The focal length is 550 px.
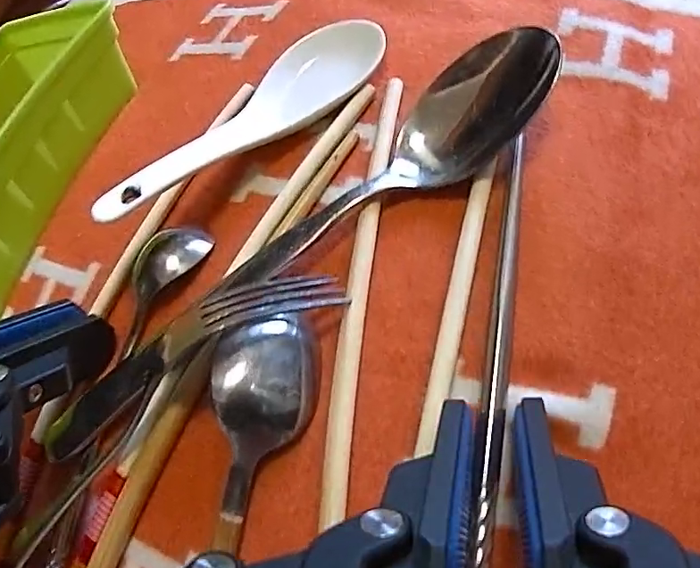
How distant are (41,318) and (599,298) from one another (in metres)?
0.164

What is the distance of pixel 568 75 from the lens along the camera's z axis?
0.169 meters

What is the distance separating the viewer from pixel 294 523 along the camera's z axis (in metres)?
0.126

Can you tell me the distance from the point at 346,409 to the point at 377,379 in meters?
0.011

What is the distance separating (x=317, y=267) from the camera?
0.158 m

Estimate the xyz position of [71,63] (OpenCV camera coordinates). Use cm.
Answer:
(-12.0, -8.6, 19.3)

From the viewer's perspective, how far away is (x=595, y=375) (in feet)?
0.399

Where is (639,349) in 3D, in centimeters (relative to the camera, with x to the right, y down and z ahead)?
(7.1, 1.7, 12.1)

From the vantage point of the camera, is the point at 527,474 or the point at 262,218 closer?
the point at 527,474

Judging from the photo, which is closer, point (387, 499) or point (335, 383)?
point (387, 499)

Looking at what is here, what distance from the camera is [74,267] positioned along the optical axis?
19.0cm

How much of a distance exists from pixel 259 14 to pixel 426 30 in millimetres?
88

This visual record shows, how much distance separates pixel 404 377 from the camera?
0.446 feet

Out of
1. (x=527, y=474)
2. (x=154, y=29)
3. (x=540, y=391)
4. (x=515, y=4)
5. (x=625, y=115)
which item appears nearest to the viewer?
(x=527, y=474)

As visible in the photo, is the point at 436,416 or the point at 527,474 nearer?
the point at 527,474

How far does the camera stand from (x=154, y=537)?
0.134 metres

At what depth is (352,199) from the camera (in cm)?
15.9

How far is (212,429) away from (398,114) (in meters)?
0.116

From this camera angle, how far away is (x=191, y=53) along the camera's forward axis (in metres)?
0.235

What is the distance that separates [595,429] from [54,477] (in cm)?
16.2

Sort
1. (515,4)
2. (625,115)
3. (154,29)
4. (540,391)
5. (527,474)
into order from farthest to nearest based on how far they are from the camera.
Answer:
(154,29) > (515,4) > (625,115) > (540,391) > (527,474)

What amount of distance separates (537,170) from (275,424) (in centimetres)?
10.3

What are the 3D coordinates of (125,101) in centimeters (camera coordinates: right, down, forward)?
(-10.9, -8.2, 23.1)
